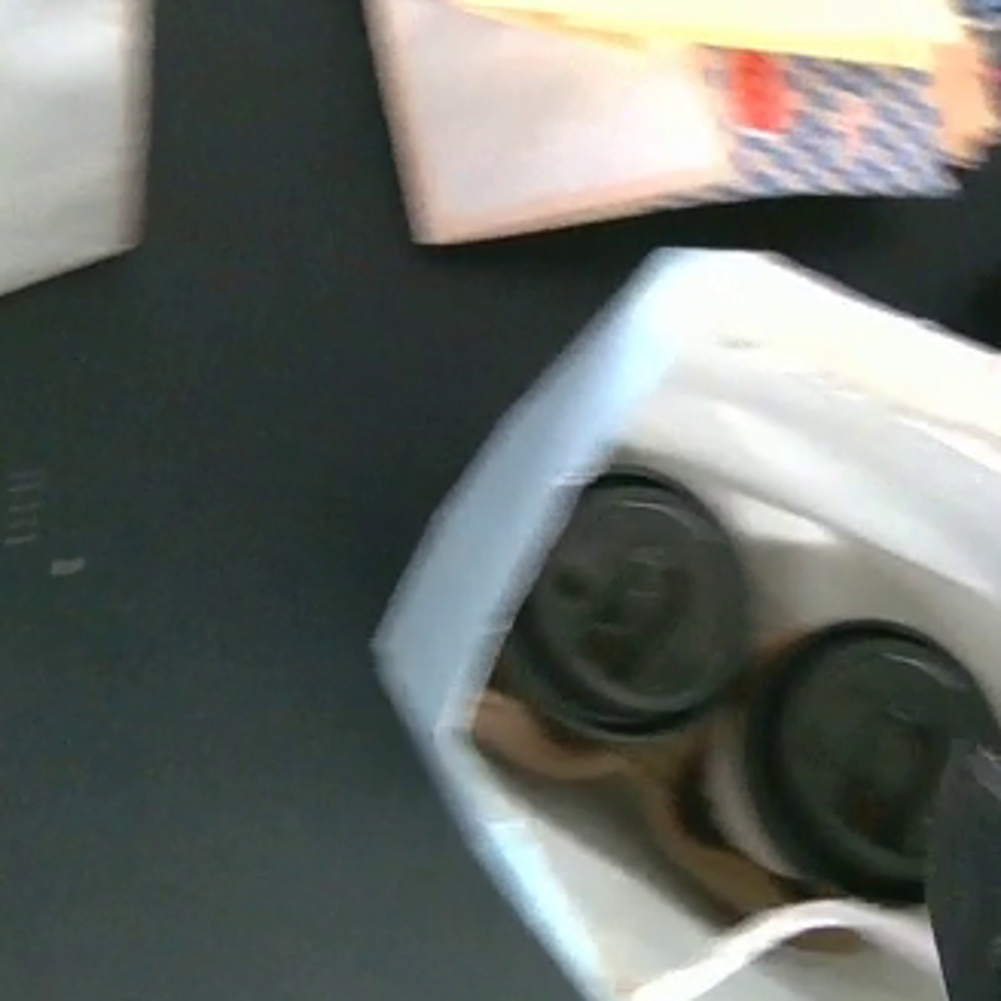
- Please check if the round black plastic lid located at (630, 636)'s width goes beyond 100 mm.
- No.
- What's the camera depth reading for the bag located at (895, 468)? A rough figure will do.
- Estimated at 345 mm.
